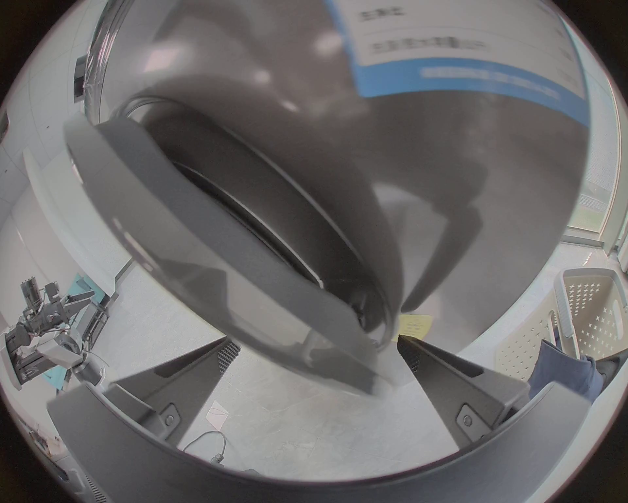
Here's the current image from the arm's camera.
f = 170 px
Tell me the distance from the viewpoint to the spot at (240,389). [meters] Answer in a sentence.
The spot at (240,389) appears at a camera distance of 0.502 meters.
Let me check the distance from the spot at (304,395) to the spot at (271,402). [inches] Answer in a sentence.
Measured in 3D, the distance from the spot at (304,395) to the spot at (271,402) is 4.9 inches.
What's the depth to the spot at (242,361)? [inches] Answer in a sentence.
The spot at (242,361) has a depth from the camera of 23.2 inches.
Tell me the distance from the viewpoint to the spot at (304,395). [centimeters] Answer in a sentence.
From the lens, the spot at (304,395) is about 45.0 centimeters away.
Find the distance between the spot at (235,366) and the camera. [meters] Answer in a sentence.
The camera is separated from the spot at (235,366) by 0.577 meters.
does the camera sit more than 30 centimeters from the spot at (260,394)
yes
